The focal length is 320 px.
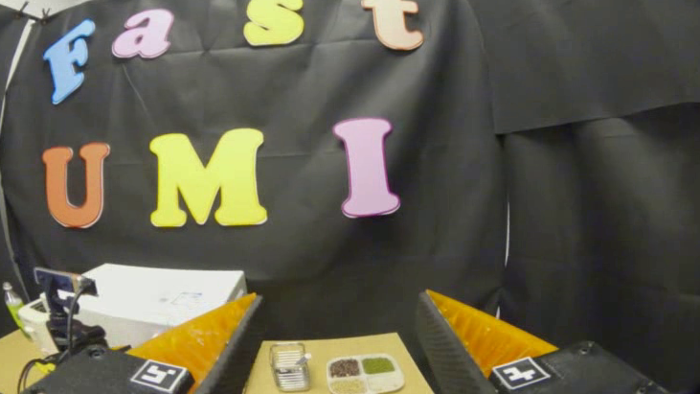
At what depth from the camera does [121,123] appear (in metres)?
0.724

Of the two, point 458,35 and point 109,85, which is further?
point 458,35

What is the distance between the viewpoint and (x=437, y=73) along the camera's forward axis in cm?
87.2

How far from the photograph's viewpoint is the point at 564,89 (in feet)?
2.016

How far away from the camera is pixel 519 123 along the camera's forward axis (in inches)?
31.67

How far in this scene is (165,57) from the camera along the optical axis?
73.8cm

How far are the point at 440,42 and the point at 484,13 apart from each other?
0.859 ft

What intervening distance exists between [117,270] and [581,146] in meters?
1.250

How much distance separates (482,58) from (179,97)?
3.297 ft

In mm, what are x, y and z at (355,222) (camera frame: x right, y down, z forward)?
(16, 81, 848)

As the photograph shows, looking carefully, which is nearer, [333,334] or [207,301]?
[207,301]

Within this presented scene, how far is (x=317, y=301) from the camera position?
0.843 meters

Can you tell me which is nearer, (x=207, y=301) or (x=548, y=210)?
(x=207, y=301)

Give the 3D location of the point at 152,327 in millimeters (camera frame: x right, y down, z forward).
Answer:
(-344, 273, 417)

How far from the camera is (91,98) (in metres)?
0.676

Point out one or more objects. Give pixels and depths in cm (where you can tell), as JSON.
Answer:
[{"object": "wire basket", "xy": [289, 366]}, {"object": "microwave", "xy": [164, 296], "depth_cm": 51.0}]

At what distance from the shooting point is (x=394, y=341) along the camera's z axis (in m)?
0.731

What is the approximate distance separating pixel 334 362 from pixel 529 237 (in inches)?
26.26
